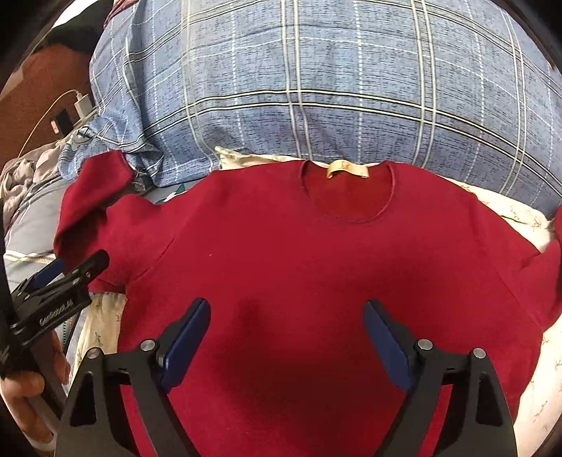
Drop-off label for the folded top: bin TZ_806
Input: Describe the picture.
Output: A red long-sleeved top is spread out flat with blue fabric above it, and black gripper parts show at the edges of the view.
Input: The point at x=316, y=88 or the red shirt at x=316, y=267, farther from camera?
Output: point at x=316, y=88
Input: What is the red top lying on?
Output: It is lying on a cream patterned fabric.
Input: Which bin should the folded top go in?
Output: The folded top should go in bin TZ_806.
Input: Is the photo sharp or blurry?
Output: The photo is sharp and clearly in focus.
